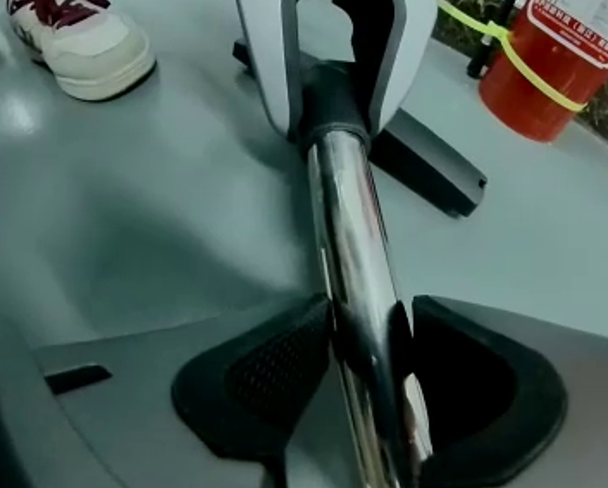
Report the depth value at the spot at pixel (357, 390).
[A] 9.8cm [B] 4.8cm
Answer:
A
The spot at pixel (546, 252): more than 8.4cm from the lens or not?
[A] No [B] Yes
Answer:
B
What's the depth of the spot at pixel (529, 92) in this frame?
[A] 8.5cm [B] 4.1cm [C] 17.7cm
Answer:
C
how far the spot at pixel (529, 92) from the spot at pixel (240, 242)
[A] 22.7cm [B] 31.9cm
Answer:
B
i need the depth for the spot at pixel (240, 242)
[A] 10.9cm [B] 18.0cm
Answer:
B
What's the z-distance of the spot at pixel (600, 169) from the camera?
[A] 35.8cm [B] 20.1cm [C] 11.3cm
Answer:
B
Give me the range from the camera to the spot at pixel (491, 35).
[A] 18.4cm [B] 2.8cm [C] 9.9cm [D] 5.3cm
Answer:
A
